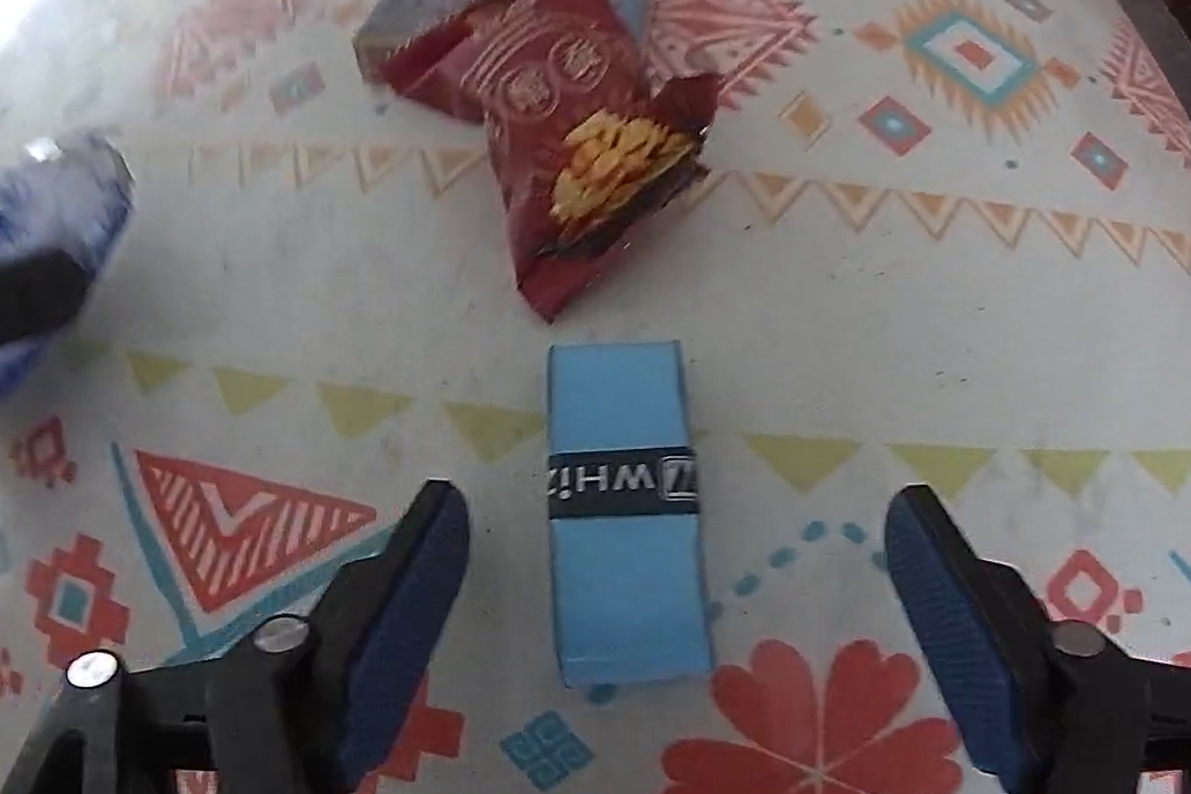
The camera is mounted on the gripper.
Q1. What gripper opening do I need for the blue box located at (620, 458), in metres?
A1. 0.025 metres

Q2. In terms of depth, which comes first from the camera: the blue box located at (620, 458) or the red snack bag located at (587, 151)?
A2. the blue box

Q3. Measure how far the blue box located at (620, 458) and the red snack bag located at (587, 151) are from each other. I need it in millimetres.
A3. 66 millimetres

